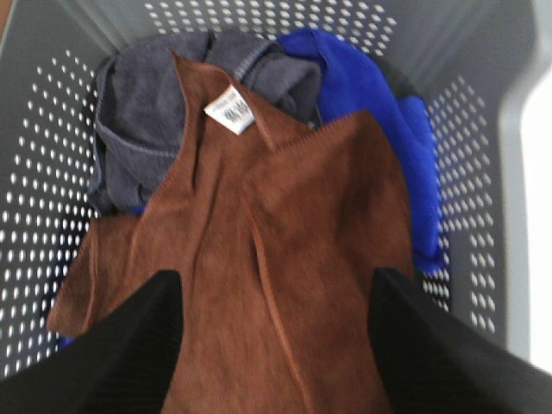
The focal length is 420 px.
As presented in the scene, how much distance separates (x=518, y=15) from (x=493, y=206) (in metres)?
0.09

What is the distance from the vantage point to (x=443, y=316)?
9.0 cm

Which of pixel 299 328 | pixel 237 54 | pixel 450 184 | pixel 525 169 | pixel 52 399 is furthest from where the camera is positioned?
pixel 237 54

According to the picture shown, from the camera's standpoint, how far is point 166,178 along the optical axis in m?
0.27

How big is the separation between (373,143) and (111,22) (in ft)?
0.63

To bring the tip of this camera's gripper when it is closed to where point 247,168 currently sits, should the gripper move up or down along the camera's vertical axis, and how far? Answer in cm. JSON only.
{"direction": "up", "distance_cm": 4.4}

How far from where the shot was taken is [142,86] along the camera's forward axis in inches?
11.96

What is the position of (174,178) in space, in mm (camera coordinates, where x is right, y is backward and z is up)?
(-63, -269, 6)

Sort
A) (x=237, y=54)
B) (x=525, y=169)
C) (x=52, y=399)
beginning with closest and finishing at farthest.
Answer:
(x=52, y=399) < (x=525, y=169) < (x=237, y=54)

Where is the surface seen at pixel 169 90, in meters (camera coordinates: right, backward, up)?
(-0.073, -0.297, 0.068)

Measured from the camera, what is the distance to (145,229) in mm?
273

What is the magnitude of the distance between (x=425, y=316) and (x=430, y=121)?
239 millimetres

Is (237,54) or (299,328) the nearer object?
(299,328)

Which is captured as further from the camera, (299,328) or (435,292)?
(435,292)

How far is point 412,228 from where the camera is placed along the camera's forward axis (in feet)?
0.94

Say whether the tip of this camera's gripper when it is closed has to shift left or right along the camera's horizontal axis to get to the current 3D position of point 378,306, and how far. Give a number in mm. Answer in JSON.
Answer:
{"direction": "right", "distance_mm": 27}

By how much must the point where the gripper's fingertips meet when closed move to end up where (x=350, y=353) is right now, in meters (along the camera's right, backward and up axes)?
(0.043, -0.119, -0.061)

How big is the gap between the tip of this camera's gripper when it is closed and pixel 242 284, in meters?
0.13

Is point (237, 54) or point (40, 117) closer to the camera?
point (40, 117)

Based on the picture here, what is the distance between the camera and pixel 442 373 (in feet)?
0.25

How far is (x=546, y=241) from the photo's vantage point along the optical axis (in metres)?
0.36

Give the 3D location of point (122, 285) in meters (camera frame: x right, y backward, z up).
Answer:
(-0.097, -0.272, -0.062)

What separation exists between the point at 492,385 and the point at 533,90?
6.80 inches

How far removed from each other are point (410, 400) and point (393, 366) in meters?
0.01

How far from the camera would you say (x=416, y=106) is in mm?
312

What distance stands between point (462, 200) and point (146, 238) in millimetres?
195

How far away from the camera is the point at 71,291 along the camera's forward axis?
26.7 centimetres
